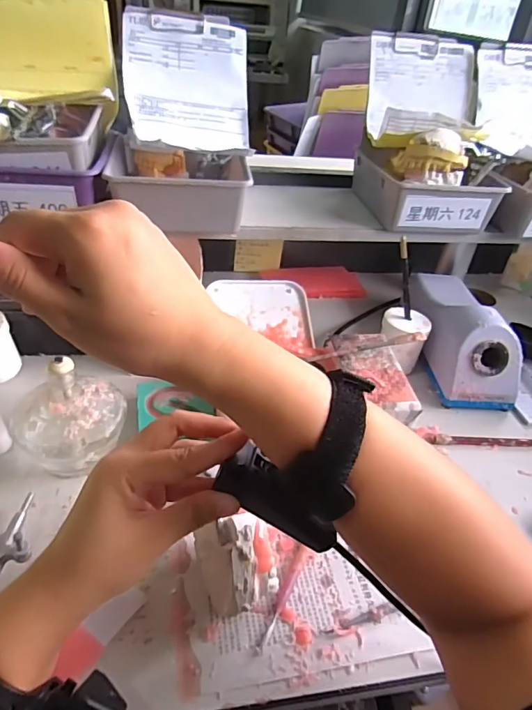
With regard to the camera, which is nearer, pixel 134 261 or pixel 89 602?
pixel 134 261

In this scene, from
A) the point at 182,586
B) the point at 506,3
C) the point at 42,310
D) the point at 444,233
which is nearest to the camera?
the point at 42,310

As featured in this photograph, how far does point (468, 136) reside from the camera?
23.74 inches

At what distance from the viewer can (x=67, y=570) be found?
24.6cm

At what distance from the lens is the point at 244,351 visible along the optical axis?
0.747 ft

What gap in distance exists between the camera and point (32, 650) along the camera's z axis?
0.806 feet

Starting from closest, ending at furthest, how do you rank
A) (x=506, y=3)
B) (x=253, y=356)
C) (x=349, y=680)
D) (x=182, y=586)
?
(x=253, y=356) < (x=349, y=680) < (x=182, y=586) < (x=506, y=3)

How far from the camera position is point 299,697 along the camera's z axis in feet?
1.002

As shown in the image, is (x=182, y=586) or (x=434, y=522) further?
(x=182, y=586)

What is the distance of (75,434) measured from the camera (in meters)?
0.385

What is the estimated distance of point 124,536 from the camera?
0.253m

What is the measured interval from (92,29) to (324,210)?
0.350 m

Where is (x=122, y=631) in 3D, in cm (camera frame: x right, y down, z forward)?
(-10.0, 19.2, 32.3)

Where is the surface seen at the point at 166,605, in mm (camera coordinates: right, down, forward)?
(-73, 183, 340)

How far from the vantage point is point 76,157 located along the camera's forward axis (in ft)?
1.528

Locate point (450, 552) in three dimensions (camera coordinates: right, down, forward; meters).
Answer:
(0.092, 0.098, 0.231)

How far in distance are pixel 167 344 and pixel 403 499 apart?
0.458ft

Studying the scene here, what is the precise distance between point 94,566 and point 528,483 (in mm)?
418

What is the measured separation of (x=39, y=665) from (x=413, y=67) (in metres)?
0.774

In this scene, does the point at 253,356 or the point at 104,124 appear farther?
the point at 104,124

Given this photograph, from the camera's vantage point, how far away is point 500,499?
1.471 ft

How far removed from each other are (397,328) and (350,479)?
35.1 cm

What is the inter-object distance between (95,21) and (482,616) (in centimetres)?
68.5
